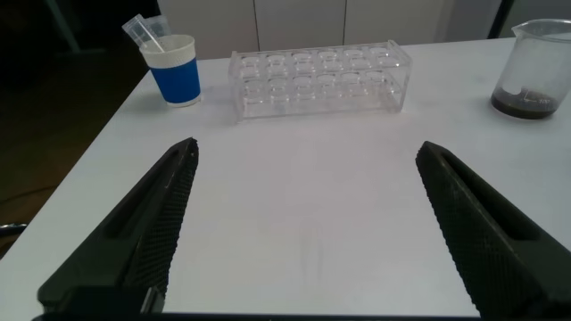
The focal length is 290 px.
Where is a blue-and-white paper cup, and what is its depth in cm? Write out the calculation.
Position in the image: (171, 63)
Edges: (166, 35), (175, 106)
Span in pixels = sqrt((175 - 166)^2 + (106 - 35)^2) = 72 px
Real span ≈ 10.7 cm
Depth = focal length * real span / span in pixels = 290 * 10.7 / 72 = 43.1 cm
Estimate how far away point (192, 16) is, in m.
1.12
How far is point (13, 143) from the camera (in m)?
1.80
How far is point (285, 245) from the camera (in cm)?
25.7
